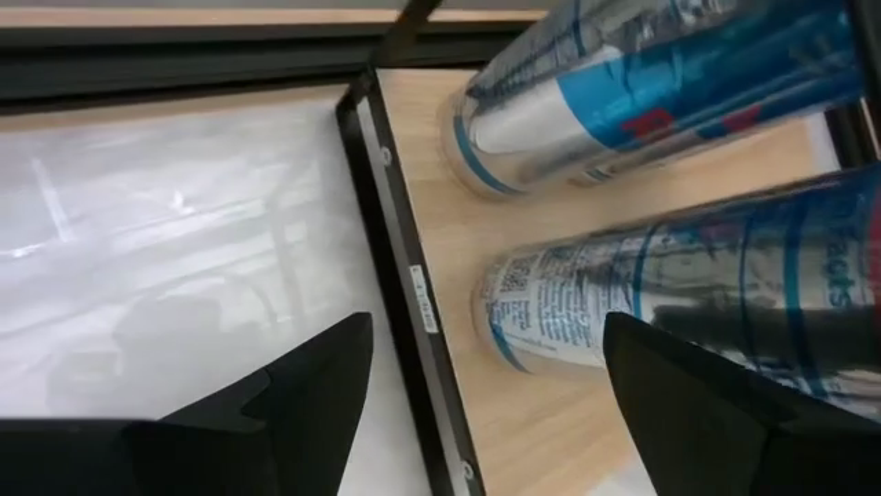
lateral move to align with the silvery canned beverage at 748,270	0.052 metres to the right
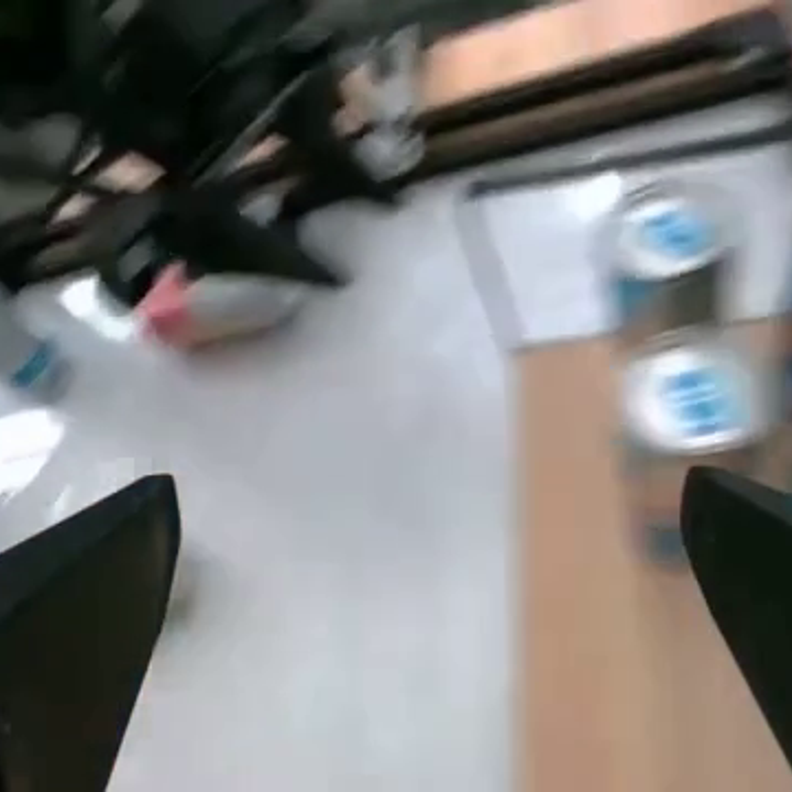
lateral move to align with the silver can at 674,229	0.119 metres to the right
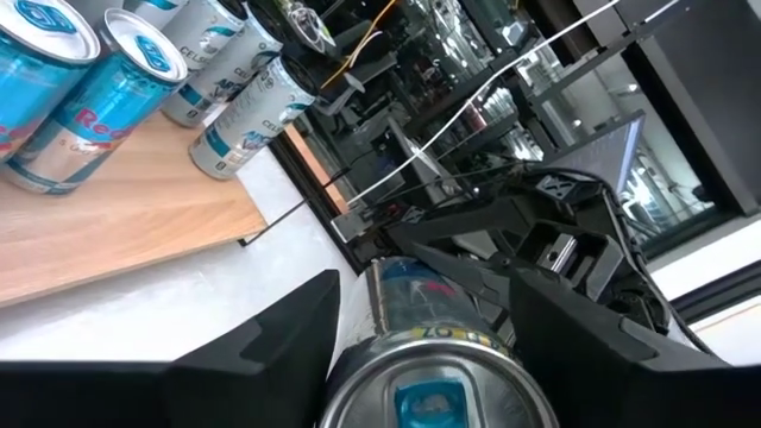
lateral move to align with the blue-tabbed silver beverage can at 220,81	0.188 metres to the left
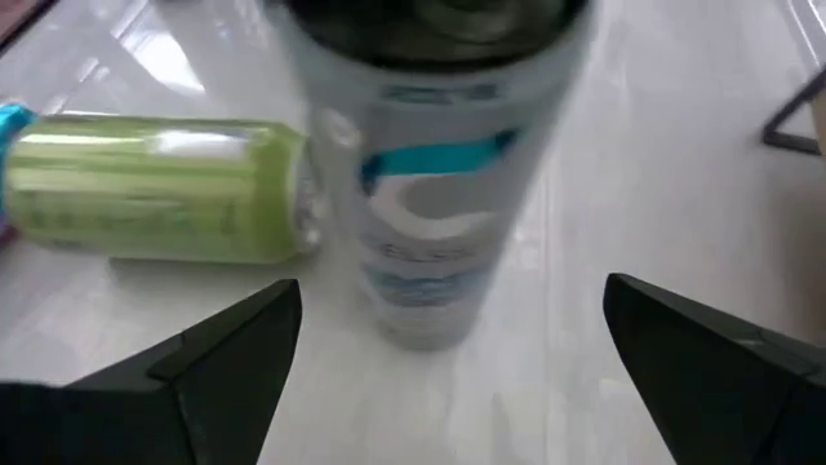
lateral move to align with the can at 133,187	0.122 metres to the left
